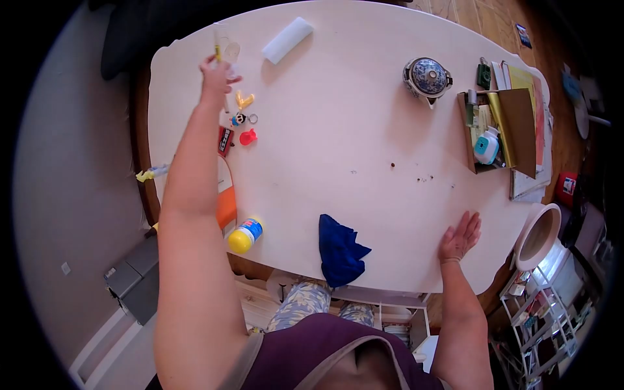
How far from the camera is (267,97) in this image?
41.1cm

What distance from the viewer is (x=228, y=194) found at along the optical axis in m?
0.502

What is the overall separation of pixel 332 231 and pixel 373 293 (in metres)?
0.463

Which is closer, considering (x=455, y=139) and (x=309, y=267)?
(x=455, y=139)

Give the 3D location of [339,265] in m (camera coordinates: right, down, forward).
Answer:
(0.058, 0.174, 0.491)

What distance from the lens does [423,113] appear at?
350mm

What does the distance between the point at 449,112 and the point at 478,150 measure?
102 mm

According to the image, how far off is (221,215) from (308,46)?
1.527 ft

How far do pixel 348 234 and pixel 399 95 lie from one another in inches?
13.65

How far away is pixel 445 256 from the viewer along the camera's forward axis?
0.424 m

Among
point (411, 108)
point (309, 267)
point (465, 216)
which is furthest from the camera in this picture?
point (309, 267)

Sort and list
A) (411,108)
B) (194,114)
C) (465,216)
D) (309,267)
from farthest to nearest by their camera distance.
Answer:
(309,267) → (465,216) → (411,108) → (194,114)

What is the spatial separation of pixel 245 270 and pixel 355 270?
1.144 meters

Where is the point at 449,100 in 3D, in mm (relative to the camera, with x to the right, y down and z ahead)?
(285, -210, 321)

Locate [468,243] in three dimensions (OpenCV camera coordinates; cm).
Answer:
(40.0, 12.2, 40.2)

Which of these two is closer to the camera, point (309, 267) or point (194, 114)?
point (194, 114)

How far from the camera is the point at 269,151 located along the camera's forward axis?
1.527 feet

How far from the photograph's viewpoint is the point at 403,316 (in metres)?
1.061

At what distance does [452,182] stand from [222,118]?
1.919 feet

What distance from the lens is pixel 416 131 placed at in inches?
14.51

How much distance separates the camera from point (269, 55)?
0.348m

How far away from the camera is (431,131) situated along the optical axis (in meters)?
0.361

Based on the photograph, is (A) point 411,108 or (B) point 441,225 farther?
(B) point 441,225
